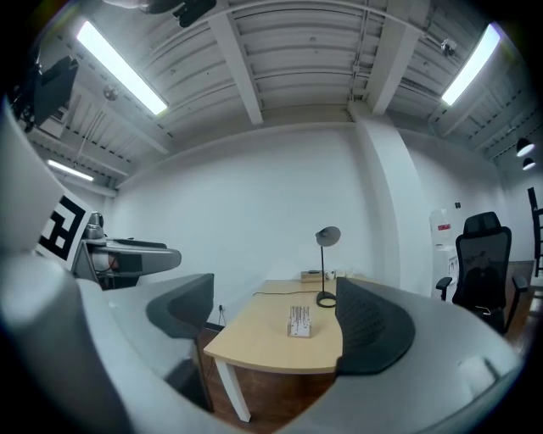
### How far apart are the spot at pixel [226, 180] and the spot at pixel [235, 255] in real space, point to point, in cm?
91.4 centimeters

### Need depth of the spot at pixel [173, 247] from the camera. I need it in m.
1.501 meters

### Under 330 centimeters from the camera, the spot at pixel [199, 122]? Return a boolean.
True

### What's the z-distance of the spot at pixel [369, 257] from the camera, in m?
1.113 meters

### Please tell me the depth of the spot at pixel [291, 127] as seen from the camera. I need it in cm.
145.9 centimeters

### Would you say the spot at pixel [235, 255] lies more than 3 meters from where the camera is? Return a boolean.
False

